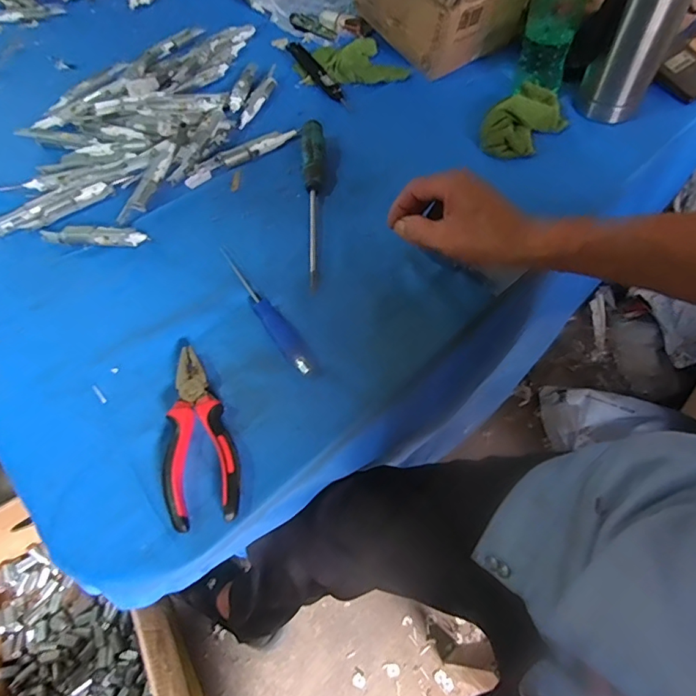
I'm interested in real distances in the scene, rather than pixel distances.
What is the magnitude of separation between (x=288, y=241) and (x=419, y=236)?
15.6 cm

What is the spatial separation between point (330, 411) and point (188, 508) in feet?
0.462

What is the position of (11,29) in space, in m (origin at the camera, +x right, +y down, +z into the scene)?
(-0.567, -0.536, 0.800)

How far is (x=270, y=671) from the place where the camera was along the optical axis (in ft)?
2.793

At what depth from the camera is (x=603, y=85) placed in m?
0.573

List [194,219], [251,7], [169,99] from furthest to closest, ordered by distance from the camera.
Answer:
[251,7] > [169,99] > [194,219]

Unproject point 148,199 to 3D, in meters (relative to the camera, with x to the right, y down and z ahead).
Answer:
(-0.234, -0.174, 0.559)

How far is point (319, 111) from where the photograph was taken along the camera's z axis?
647 mm

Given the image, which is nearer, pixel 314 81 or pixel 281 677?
pixel 314 81

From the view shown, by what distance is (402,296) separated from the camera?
47.9 cm

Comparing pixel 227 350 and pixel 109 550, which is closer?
pixel 109 550

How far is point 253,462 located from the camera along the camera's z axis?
39.8 centimetres

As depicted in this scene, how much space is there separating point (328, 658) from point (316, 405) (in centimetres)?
66.3

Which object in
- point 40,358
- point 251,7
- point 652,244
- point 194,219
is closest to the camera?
point 652,244

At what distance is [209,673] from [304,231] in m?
0.807

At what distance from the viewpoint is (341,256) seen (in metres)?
0.514

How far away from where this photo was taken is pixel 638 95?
59.0 centimetres

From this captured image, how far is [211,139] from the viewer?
0.605 m

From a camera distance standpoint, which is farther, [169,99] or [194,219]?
[169,99]

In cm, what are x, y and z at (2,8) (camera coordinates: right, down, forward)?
(-59.5, -58.5, 82.0)

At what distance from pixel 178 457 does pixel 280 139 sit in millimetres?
418

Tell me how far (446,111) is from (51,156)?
534 millimetres

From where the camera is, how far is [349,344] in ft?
1.470
